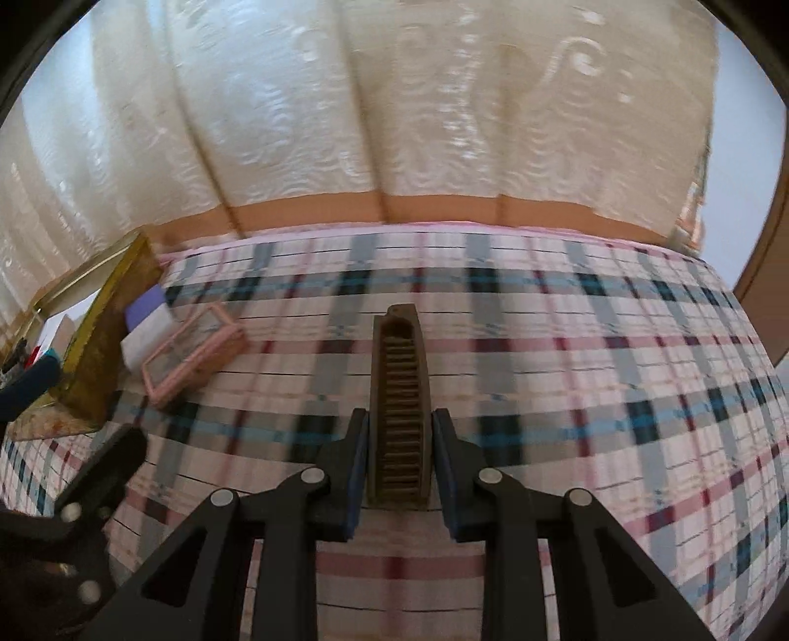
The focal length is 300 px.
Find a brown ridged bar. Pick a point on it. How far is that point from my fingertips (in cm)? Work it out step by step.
Where the fingertips would meet: at (400, 422), depth ≈ 12.9 cm
Brown ridged bar: at (399, 393), depth ≈ 12.5 cm
Ahead = object depth − fingertip depth = 12.5 − 12.9 = -0.4 cm
Right of the fingertips ≈ -0.1 cm
Down from the fingertips ≈ -1.4 cm
Total distance = √(ahead² + right² + down²) = √((-0.4)² + (-0.1)² + (-1.4)²) = 1.5 cm
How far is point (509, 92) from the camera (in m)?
0.146
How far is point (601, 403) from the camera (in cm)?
12.9
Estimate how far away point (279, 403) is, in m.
0.144
